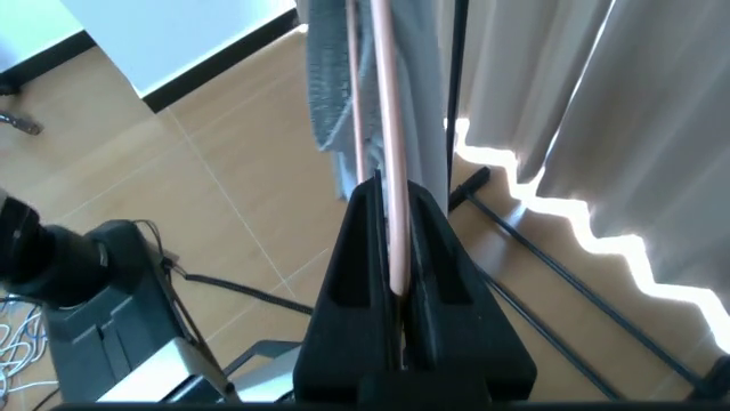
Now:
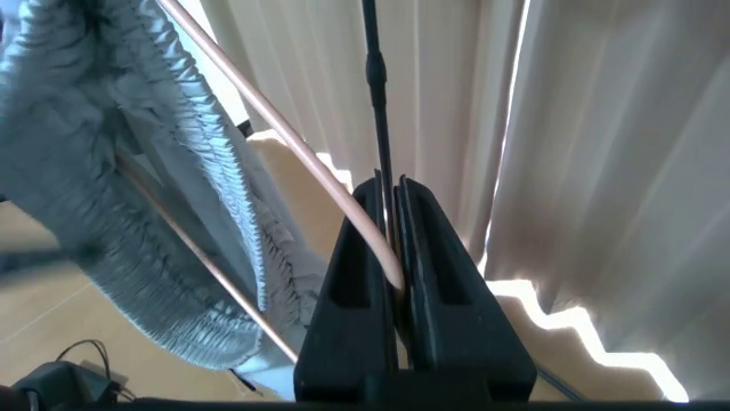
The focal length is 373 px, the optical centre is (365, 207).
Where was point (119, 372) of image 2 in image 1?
[170, 251]
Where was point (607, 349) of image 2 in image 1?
[657, 280]
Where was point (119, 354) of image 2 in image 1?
[170, 236]
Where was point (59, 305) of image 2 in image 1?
[114, 186]
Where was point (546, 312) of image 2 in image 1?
[597, 235]
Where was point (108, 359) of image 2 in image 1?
[160, 238]
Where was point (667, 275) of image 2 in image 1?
out of view
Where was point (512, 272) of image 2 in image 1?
[569, 191]
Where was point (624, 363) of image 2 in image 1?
[674, 295]
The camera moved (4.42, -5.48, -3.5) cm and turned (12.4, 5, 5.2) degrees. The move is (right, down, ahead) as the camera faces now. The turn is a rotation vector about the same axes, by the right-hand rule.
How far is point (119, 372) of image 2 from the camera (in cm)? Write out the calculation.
Same point in image 1: (170, 251)
Lens distortion: small
With the camera's turn undone = (170, 251) rotated by (-12.4, -5, -5.2) degrees = (123, 363)
Shift in y = 363 − 372 = -9 px, too small to triangulate
Estimated depth ≈ 128.3 cm
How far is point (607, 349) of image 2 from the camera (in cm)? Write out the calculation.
Same point in image 1: (657, 280)
Lens distortion: small
With the camera's turn undone = (657, 280) rotated by (-12.4, -5, -5.2) degrees = (632, 335)
Shift in x = 632 − 607 = 25 px
Pixels from centre = 632 − 365 = 267 px
Depth = (focal length × move right − pixels from centre × move ahead) ÷ shift = (373 × 4.42 − 267 × (-3.5)) ÷ 25 = (1648.66 − (-934.5)) ÷ 25 = 2583.16 ÷ 25 = 103.3 cm
